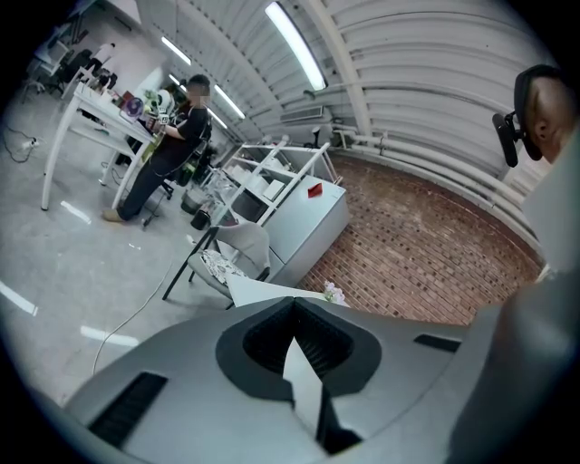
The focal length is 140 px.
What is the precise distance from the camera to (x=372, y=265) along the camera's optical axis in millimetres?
1320

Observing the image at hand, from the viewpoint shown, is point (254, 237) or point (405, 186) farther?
point (405, 186)

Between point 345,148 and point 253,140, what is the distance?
406.2 centimetres

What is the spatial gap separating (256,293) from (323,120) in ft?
8.537

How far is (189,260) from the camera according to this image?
707 millimetres

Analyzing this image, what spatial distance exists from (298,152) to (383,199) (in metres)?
1.318

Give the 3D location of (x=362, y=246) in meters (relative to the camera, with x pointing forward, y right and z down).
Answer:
(1.454, 0.811, 0.202)

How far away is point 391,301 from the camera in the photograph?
107.3 cm

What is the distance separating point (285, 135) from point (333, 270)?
241.1cm

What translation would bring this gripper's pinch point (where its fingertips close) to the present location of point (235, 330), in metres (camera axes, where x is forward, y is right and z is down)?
(-0.041, -0.043, 0.009)

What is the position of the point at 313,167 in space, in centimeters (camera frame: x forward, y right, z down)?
(152.3, 25.2, -73.3)

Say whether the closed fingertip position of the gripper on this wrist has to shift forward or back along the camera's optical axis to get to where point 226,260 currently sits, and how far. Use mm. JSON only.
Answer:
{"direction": "forward", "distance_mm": 883}

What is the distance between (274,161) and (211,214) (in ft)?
4.722

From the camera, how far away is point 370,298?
1193 mm

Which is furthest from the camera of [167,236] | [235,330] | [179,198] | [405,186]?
[179,198]

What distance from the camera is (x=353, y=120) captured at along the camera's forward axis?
1768 mm

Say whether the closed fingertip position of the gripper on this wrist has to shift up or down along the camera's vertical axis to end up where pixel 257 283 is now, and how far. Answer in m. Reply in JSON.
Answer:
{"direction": "down", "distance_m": 0.131}

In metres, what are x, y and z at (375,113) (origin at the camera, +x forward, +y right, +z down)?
(1.408, 1.184, -1.635)

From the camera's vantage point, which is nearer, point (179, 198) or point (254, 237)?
point (254, 237)

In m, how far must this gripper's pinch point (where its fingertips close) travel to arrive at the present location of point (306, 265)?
1.401

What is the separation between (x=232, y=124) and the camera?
428.4 centimetres

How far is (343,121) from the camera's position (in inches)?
76.12

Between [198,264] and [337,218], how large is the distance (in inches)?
49.30

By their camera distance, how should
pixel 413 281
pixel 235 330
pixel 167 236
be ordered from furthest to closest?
pixel 167 236 → pixel 413 281 → pixel 235 330

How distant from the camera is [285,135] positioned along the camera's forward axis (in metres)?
2.253

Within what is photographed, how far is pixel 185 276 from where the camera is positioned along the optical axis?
1029 millimetres

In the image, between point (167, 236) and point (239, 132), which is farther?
point (239, 132)
